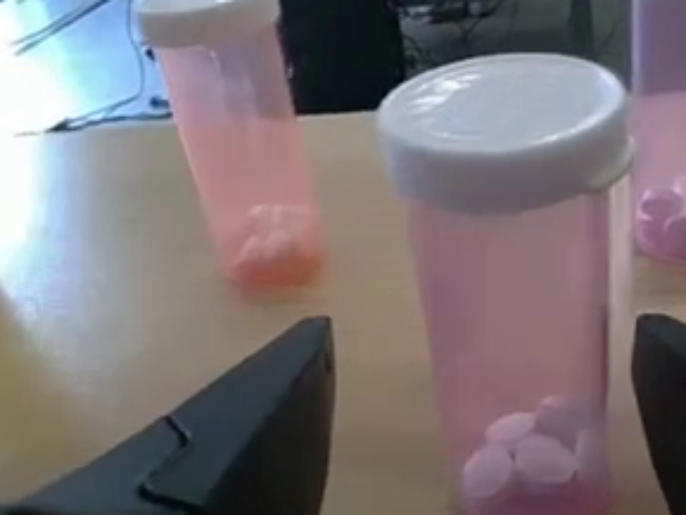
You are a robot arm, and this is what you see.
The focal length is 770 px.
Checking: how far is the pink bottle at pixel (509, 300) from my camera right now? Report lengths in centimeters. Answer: It's 8.3 centimeters away.
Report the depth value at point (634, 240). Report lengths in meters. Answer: Roughly 0.158 meters from the viewpoint.
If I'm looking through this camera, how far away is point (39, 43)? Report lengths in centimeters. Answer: Approximately 414.3 centimeters.
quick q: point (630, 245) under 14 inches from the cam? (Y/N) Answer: Y
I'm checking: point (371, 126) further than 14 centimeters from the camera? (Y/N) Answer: Y
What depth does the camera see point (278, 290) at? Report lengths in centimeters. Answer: Roughly 17.1 centimeters.
